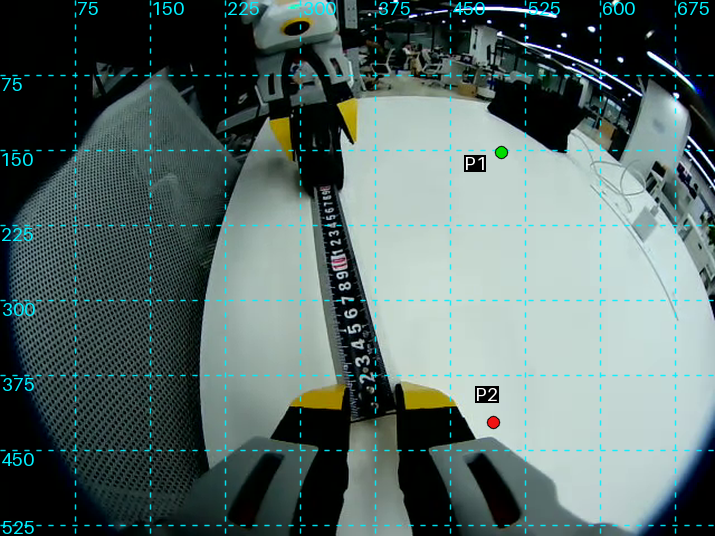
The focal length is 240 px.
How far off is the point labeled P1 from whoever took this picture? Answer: Around 11.7in.
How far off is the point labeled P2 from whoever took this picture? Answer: Around 4.3in.
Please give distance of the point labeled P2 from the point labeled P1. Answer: Around 14.5in.
